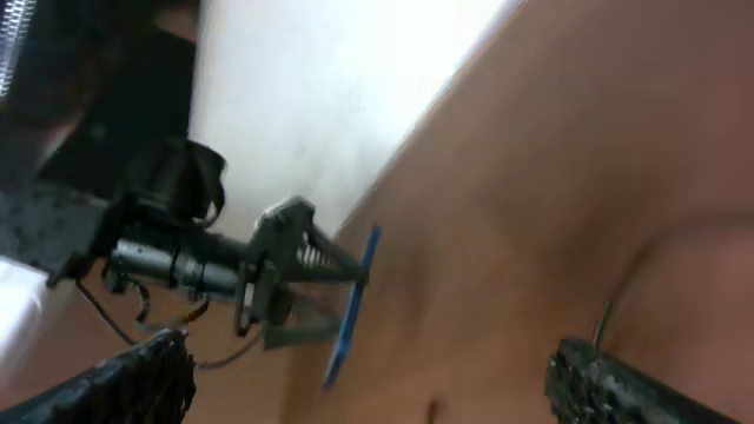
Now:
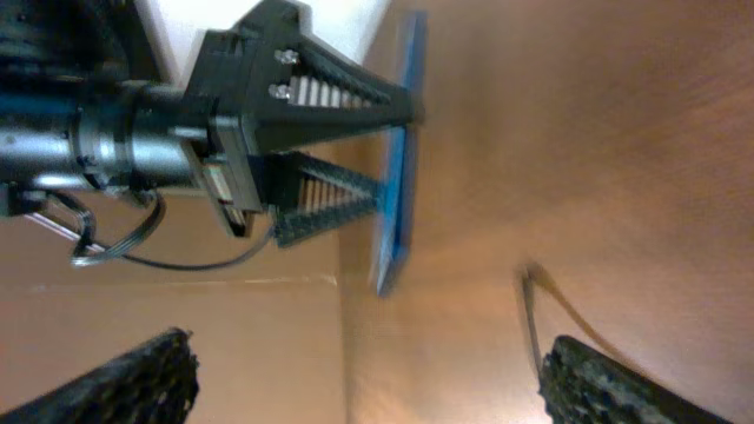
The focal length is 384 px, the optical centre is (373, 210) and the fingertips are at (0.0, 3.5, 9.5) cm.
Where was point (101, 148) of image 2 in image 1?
[187, 265]
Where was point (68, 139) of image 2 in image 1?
[171, 256]
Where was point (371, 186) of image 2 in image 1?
[332, 319]
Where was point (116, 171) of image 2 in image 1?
[189, 278]
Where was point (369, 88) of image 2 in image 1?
[341, 259]
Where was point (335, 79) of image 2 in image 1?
[325, 251]
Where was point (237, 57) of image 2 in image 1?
[278, 231]
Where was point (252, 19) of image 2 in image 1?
[288, 213]
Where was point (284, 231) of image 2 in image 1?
[271, 337]
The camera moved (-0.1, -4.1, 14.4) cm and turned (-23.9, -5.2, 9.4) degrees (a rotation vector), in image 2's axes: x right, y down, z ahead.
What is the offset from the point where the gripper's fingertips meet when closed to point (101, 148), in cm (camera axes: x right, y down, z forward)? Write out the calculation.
Same point in image 1: (187, 265)
Lens distortion: small
Corrected for the turn = (187, 265) rotated by (23.9, 5.2, -9.4) degrees = (225, 130)
Disparity in x = 225 − 101 = 124 px
Pixels from centre = 225 − 373 = -148 px
Depth = (focal length × move right − pixels from centre × move ahead) / disparity = (384 × (-0.1) − (-148) × 14.4) / 124 = (-38.4 − (-2131.2)) / 124 = 2092.8 / 124 = 16.9 cm
Right of the camera = (x − centre x) × depth / focal length = (101 − 373) × 16.9 / 384 = -12.0 cm
Down from the camera = (y − centre y) × depth / focal length = (148 − 210) × 16.9 / 384 = -2.7 cm
Offset = (right, down, depth) − fingertips = (-12.0, -2.7, 16.9) − (0.0, 3.5, 9.5) = (-12.0, -6.2, 7.4) cm
If I closed now, would that point be between the fingertips? no
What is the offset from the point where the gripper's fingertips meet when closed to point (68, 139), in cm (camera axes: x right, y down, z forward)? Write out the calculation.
Same point in image 1: (171, 256)
Lens distortion: small
Corrected for the turn = (171, 256) rotated by (23.9, 5.2, -9.4) degrees = (207, 124)
Disparity in x = 207 − 68 = 139 px
Pixels from centre = 207 − 373 = -166 px
Depth = (focal length × move right − pixels from centre × move ahead) / disparity = (384 × (-0.1) − (-166) × 14.4) / 139 = (-38.4 − (-2390.4)) / 139 = 2352 / 139 = 16.9 cm
Right of the camera ≈ -13.6 cm
Down from the camera ≈ -3.2 cm
Offset = (right, down, depth) − fingertips = (-13.6, -3.2, 16.9) − (0.0, 3.5, 9.5) = (-13.6, -6.7, 7.4) cm
If I closed now, would that point be between the fingertips? no
